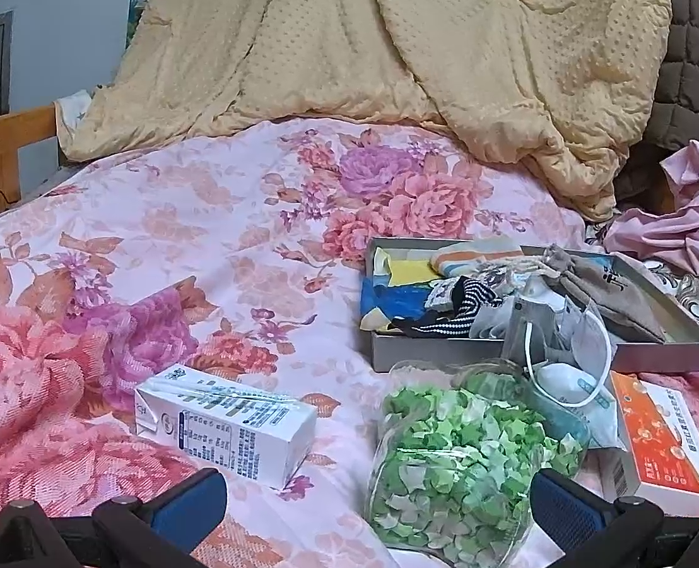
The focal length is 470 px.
The vector from the grey tray @ 670,355 to the orange box @ 660,436 has a length of 15 cm.
The nearer to the camera, of the grey tray @ 670,355 and the orange box @ 660,436, is the orange box.
The yellow blanket @ 405,32 sits 88 cm from the camera.
Measured from the camera, the small white carton @ 222,423 is 26 cm away.
Relative to the camera, the point at 636,508 sits at a depth of 8 cm.
